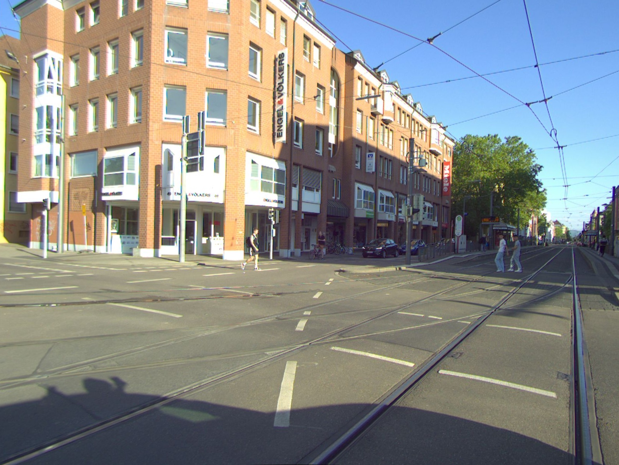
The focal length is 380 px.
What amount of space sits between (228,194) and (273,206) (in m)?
3.64

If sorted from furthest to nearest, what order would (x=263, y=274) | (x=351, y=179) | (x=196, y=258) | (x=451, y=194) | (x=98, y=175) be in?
(x=451, y=194) > (x=351, y=179) > (x=98, y=175) > (x=196, y=258) > (x=263, y=274)

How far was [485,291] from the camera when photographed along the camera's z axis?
34.2ft

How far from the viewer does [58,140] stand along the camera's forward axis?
78.1 ft

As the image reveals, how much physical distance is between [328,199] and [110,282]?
24.4m

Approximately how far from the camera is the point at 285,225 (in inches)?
1074

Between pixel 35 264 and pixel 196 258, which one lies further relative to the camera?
pixel 196 258

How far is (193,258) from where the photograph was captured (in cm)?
2027

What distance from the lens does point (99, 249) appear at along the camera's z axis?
2393 centimetres

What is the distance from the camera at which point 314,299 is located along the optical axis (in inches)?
332

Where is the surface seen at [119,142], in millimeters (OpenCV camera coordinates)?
(-11719, -5352, 23094)

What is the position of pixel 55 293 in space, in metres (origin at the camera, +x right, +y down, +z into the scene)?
(-5.68, 1.29, 8.29)

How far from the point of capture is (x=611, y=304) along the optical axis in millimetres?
8755

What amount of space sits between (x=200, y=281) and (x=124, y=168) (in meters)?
14.6

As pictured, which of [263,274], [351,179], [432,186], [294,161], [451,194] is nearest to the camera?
[263,274]

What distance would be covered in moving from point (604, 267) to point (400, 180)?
2834 centimetres

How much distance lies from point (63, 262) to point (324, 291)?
45.1ft

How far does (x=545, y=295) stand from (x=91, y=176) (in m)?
25.5

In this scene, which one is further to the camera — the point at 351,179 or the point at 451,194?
the point at 451,194

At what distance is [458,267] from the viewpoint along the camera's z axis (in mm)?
17828

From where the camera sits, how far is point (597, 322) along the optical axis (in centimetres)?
698

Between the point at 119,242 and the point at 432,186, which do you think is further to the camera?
the point at 432,186

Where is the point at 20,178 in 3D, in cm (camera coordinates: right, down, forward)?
(-2103, -381, 2702)
